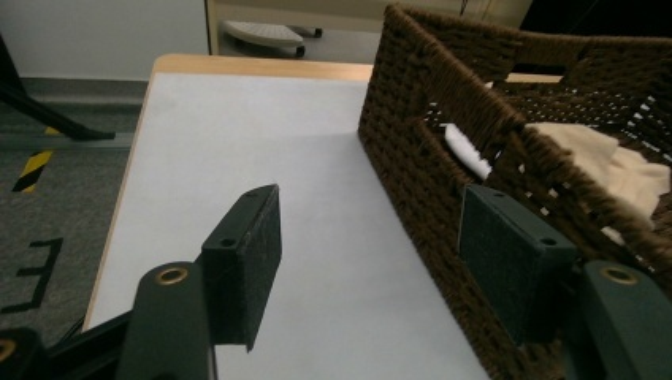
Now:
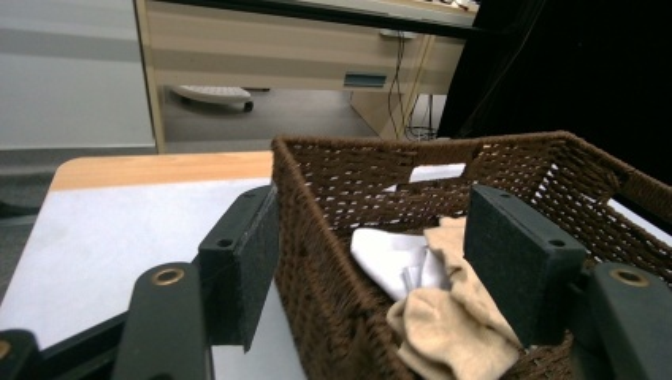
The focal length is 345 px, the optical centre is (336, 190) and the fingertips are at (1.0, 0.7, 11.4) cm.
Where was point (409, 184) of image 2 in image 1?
[506, 83]
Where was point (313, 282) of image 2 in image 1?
[430, 136]
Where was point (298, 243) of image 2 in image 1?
[415, 100]
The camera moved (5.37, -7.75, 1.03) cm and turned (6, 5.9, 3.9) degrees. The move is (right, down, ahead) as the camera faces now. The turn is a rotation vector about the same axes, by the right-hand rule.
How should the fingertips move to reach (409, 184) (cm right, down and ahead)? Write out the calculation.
In image 1: (506, 83)
Lens distortion: small
Corrected for the turn = (506, 83) rotated by (-6, -5.9, -3.9) degrees = (454, 116)
Shift in y = 116 - 184 = -68 px
Pixels from centre = 116 - 190 = -74 px
Depth = (focal length * move down - pixels from centre * move ahead) / shift = (345 * (-7.75) - (-74) * 1.03) / (-68) = (-2673.75 - (-76.22)) / (-68) = -2597.53 / (-68) = 38.2 cm
Right of the camera = (x - centre x) * depth / focal length = (409 - 336) * 38.2 / 345 = 8.1 cm
Down from the camera = (y - centre y) * depth / focal length = (184 - 190) * 38.2 / 345 = -0.7 cm
From the fingertips = (right, down, depth) - fingertips = (8.1, -0.7, 38.2) - (1.0, 0.7, 11.4) = (7.1, -1.4, 26.8) cm
Between the fingers? no
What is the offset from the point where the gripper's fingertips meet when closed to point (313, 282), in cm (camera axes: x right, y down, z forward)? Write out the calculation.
In image 1: (430, 136)
Lens distortion: small
Corrected for the turn = (430, 136) rotated by (-6, -5.9, -3.9) degrees = (389, 168)
Shift in y = 168 - 282 = -114 px
Pixels from centre = 168 - 190 = -22 px
Depth = (focal length * move down - pixels from centre * move ahead) / shift = (345 * (-7.75) - (-22) * 1.03) / (-114) = (-2673.75 - (-22.66)) / (-114) = -2651.09 / (-114) = 23.3 cm
Right of the camera = (x - centre x) * depth / focal length = (313 - 336) * 23.3 / 345 = -1.6 cm
Down from the camera = (y - centre y) * depth / focal length = (282 - 190) * 23.3 / 345 = 6.2 cm
From the fingertips = (right, down, depth) - fingertips = (-1.6, 6.2, 23.3) - (1.0, 0.7, 11.4) = (-2.6, 5.5, 11.9) cm
Between the fingers? no
